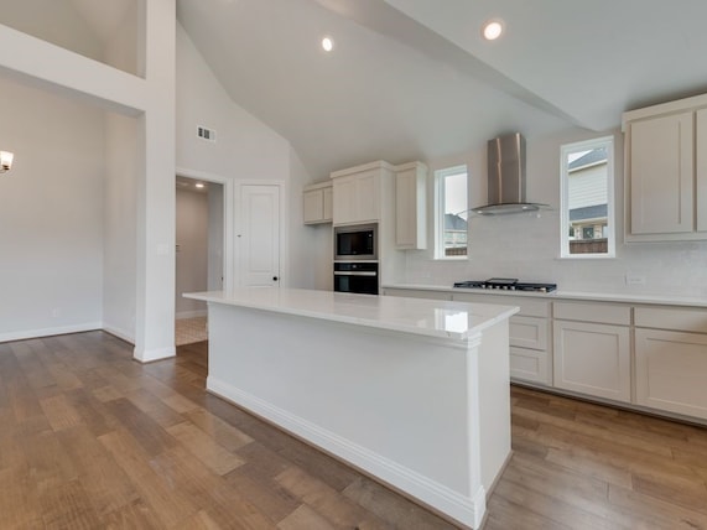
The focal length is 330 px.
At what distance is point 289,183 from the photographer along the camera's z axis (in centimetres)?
529

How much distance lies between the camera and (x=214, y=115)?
484 cm

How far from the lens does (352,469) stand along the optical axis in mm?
1840

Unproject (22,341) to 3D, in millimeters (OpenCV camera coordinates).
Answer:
(-4505, 1039, 4544)

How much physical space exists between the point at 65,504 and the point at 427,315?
1947 mm

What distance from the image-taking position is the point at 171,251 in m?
3.91

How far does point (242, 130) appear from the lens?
16.7 feet

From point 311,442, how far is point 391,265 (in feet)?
8.50

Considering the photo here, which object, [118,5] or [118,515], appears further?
[118,5]

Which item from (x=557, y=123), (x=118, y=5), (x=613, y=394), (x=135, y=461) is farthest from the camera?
(x=118, y=5)

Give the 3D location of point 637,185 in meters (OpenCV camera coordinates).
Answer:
(2.26, -0.64, 2.66)

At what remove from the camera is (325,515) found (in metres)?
1.51

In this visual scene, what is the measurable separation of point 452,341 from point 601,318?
6.40 feet

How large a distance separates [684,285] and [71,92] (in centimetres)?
579

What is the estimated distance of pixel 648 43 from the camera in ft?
7.35

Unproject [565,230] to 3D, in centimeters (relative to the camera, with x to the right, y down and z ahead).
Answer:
(210, -34, 331)

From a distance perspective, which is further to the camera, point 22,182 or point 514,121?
point 22,182

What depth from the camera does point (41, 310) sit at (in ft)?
15.7

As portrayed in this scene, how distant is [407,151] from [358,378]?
3.27 metres

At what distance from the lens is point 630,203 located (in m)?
2.70

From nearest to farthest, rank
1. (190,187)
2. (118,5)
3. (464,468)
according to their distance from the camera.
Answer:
(464,468) < (118,5) < (190,187)

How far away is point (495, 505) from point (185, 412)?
7.05 ft

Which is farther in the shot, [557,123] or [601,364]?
[557,123]
